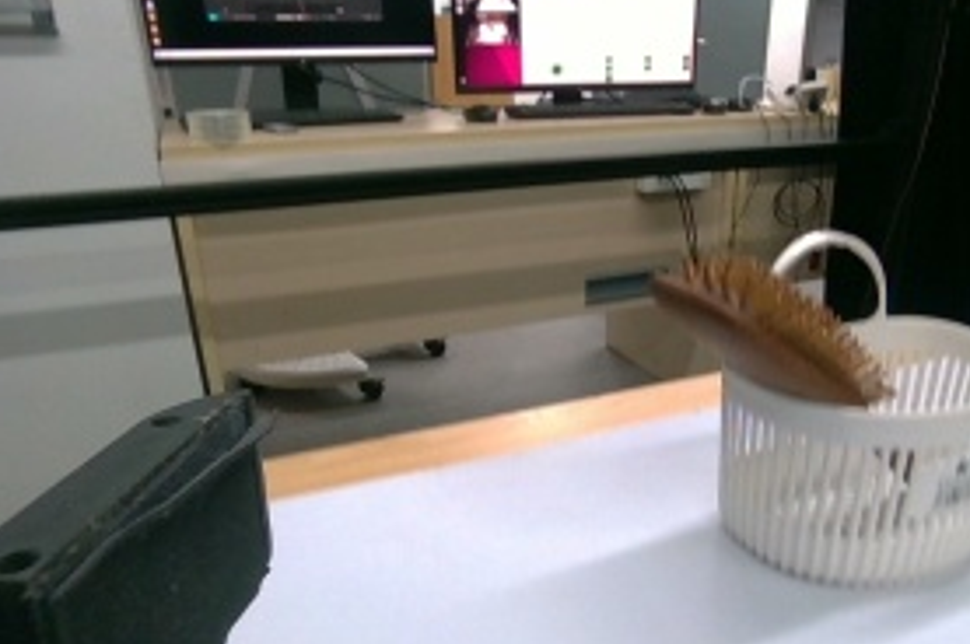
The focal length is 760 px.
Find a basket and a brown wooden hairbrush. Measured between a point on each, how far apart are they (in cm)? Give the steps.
Basket: at (856, 484), depth: about 35.4 cm
Brown wooden hairbrush: at (782, 341), depth: about 32.1 cm
Gap in the image plane: about 8.0 cm
Depth gap = 35.4 - 32.1 = 3.3 cm
Total distance = sqrt(gap in the image plane^2 + depth gap^2) = sqrt(8.0^2 + 3.3^2) = 8.7 cm
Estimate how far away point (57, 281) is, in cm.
125.2
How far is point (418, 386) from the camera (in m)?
2.113
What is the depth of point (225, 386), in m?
1.495
